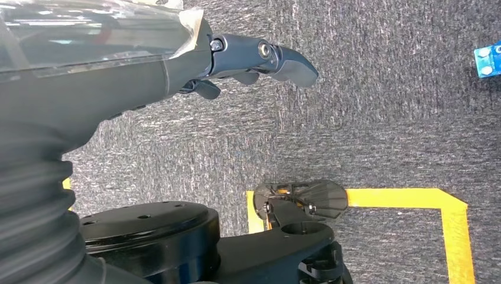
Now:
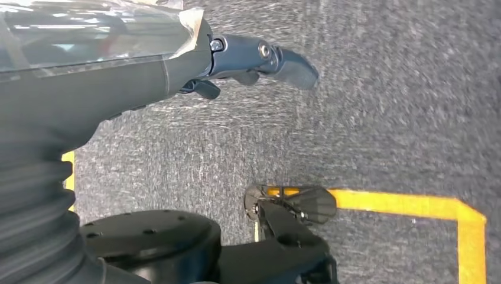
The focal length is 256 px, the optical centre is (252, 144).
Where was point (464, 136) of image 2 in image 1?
[438, 127]
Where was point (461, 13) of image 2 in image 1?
[424, 10]
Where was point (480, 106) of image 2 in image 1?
[450, 96]
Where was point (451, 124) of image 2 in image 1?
[425, 116]
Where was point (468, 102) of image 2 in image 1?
[439, 94]
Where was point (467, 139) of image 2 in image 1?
[442, 130]
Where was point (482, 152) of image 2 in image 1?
[457, 141]
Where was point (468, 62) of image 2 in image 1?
[435, 56]
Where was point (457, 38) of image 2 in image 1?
[422, 33]
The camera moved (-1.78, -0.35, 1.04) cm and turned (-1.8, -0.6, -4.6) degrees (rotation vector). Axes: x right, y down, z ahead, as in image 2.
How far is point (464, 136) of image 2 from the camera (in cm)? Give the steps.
Match in image 1: (438, 127)
Lens distortion: small
With the camera's turn undone = (438, 127) rotated by (1.8, 0.6, 4.6) degrees = (444, 134)
Parallax in x = 444 - 464 = -20 px
Pixels from centre = 444 - 252 = 192 px
Depth = (focal length * move right - pixels from centre * move ahead) / parallax = (256 * (-1.78) - 192 * 1.04) / (-20) = (-455.68 - 199.68) / (-20) = -655.36 / (-20) = 32.8 cm
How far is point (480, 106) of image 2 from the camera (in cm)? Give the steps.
Match in image 1: (450, 96)
Lens distortion: small
With the camera's turn undone = (450, 96) rotated by (1.8, 0.6, 4.6) degrees = (459, 104)
Parallax in x = 459 - 480 = -21 px
Pixels from centre = 459 - 252 = 207 px
Depth = (focal length * move right - pixels from centre * move ahead) / parallax = (256 * (-1.78) - 207 * 1.04) / (-21) = (-455.68 - 215.28) / (-21) = -670.96 / (-21) = 32.0 cm
